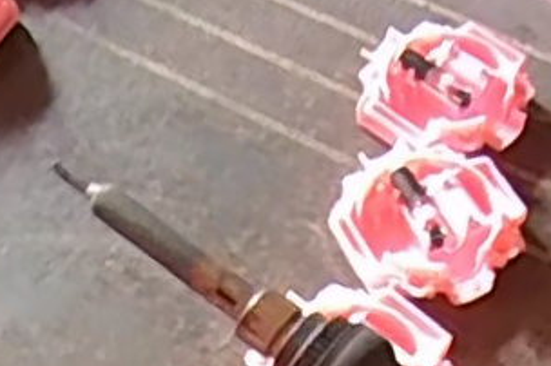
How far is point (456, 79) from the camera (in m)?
0.356
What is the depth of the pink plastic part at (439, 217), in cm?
33.2
